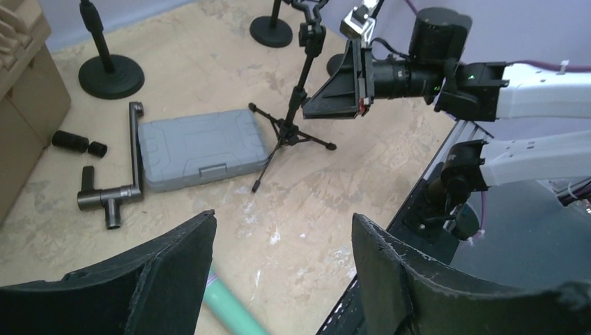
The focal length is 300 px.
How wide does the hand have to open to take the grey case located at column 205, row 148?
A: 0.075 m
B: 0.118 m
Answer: B: 0.118 m
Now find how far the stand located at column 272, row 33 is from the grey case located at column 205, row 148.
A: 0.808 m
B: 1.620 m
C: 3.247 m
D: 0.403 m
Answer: D: 0.403 m
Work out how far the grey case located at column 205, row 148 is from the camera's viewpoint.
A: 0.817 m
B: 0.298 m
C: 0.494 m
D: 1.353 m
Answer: C: 0.494 m
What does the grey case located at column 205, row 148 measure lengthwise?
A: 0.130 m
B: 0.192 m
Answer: B: 0.192 m
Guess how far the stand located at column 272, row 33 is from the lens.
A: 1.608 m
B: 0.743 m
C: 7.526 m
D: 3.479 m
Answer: B: 0.743 m
